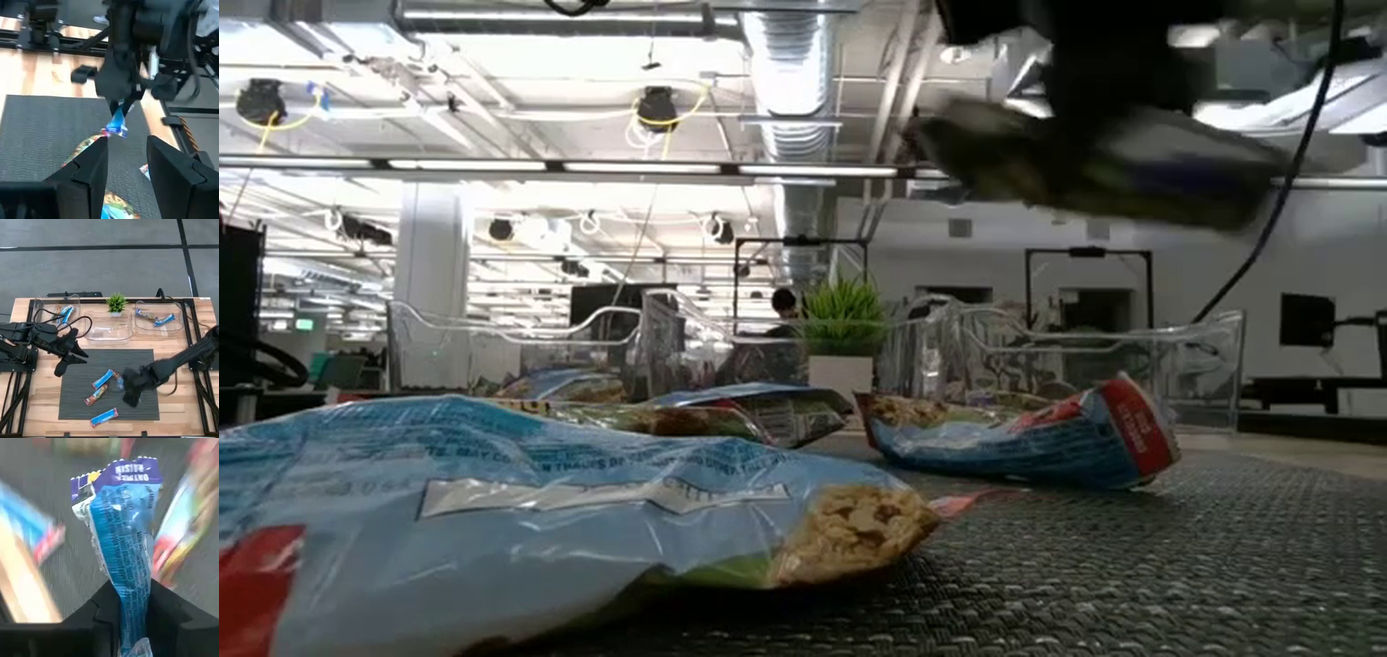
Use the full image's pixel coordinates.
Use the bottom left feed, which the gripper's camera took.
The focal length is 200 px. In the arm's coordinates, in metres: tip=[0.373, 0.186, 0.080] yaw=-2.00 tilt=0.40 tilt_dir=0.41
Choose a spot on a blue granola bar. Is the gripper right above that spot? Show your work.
Blue granola bar: at (123, 534)
Going straight down, the gripper lands at: (150, 558)
Offset right in the picture ≈ 0.004 m
Offset up in the picture ≈ 0.027 m
Picture right, in the arm's axes = (cos(yaw), sin(yaw)) = (cos(-2.00), sin(-2.00)) = (-0.416, -0.909)
Picture up, in the arm's axes = (-sin(yaw), cos(yaw)) = (0.909, -0.416)
Move = offset right × picture right + offset up × picture up = 0.004 × (-0.416, -0.909) + 0.027 × (0.909, -0.416) = (0.023, -0.015) m
New position = tip + move = (0.373, 0.186) + (0.023, -0.015) = (0.396, 0.171) m
Distance to move = √(0.023² + (-0.015)²) = 0.027 m
Lined up (within 0.02 m)? 0.027 ≥ 0.02, so no
